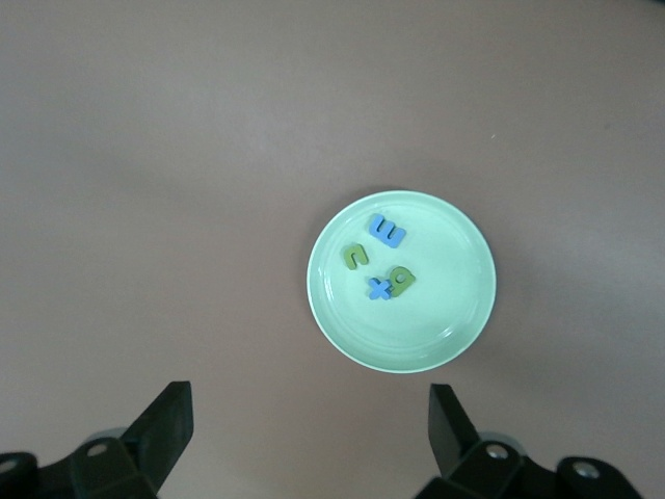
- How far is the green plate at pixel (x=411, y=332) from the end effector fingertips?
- About 311 mm.
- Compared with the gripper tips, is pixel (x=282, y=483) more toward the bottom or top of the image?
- Bottom.
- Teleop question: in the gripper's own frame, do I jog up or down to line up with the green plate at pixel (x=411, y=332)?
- Down.
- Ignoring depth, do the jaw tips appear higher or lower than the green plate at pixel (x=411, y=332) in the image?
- Lower.
